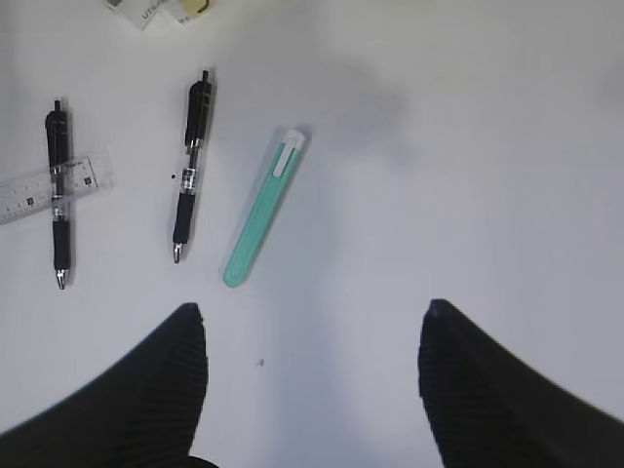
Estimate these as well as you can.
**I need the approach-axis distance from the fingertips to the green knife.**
22.7 centimeters

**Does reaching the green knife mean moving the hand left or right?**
left

